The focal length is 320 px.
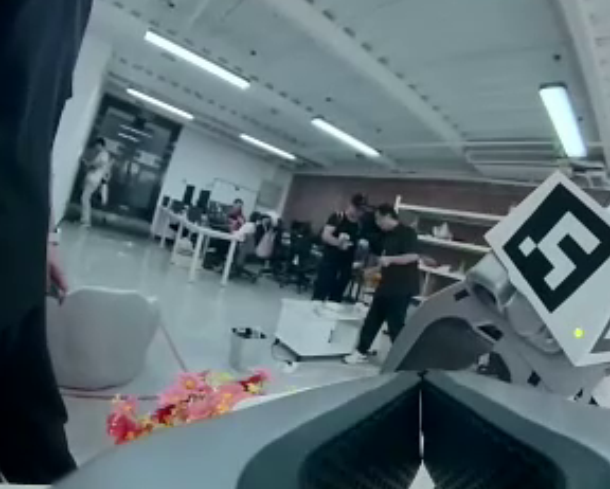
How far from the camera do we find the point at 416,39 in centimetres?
233.0

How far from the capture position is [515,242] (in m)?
0.151

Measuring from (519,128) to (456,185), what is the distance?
138.8 centimetres

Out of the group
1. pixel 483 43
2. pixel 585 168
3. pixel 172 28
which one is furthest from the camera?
pixel 172 28

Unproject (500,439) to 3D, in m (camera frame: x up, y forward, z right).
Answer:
(-0.049, 0.062, 0.043)

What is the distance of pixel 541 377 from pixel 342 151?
5234 millimetres

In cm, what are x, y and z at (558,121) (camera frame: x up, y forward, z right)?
(103.2, 195.7, 203.9)

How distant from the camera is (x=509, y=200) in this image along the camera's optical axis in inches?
146.03

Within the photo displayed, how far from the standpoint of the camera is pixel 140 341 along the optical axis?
6.426ft

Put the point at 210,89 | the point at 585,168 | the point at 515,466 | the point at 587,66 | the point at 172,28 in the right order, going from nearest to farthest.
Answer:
1. the point at 515,466
2. the point at 587,66
3. the point at 585,168
4. the point at 172,28
5. the point at 210,89

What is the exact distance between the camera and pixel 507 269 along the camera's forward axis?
154 millimetres

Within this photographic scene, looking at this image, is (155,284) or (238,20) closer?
(238,20)

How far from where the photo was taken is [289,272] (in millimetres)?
5842

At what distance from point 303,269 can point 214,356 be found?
3.229m

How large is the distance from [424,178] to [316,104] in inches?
78.97

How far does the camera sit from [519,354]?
152mm

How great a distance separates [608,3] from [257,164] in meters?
5.422

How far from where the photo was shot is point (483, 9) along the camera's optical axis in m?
1.663

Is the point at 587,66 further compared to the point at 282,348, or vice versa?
the point at 282,348

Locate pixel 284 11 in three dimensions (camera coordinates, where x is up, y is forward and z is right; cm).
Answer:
(187.2, 232.3, -28.5)

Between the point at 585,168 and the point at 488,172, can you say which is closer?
the point at 585,168

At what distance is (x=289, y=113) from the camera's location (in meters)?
4.704

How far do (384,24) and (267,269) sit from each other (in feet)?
14.836
